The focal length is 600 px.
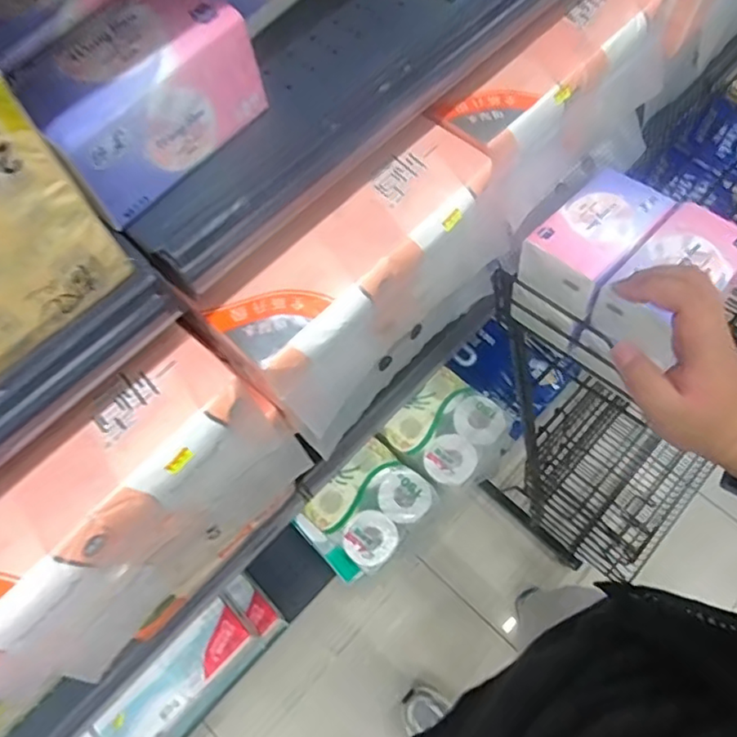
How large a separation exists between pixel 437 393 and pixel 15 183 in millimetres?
975

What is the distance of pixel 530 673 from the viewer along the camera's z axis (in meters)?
0.433

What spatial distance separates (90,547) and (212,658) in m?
0.793

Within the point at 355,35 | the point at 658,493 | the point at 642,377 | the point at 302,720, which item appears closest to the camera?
the point at 642,377

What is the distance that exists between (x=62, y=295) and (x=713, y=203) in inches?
63.69

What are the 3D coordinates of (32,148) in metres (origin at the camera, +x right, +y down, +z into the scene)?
(-0.159, -0.104, 0.283)

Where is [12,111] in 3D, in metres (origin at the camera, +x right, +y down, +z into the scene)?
(-0.160, -0.115, 0.268)

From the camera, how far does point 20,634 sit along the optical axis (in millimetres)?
418

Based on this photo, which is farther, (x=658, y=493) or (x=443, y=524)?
(x=443, y=524)

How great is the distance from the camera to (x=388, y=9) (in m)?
0.479

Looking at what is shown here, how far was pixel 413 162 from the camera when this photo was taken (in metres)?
0.539

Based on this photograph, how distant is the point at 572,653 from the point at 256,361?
1.008 ft

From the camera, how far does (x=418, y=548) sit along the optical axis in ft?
4.856

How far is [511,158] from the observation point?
567mm

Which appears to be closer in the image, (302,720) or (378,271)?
(378,271)

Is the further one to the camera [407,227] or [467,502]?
[467,502]

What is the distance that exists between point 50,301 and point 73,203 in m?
0.065

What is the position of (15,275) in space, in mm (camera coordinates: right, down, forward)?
(-189, -50, 319)

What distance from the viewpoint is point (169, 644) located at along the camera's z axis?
110.0cm

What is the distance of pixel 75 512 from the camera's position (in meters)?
0.417

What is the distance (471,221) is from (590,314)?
0.186 meters

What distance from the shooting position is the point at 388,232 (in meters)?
0.513

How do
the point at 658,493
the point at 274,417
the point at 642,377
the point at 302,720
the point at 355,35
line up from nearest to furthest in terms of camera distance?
1. the point at 642,377
2. the point at 355,35
3. the point at 274,417
4. the point at 658,493
5. the point at 302,720
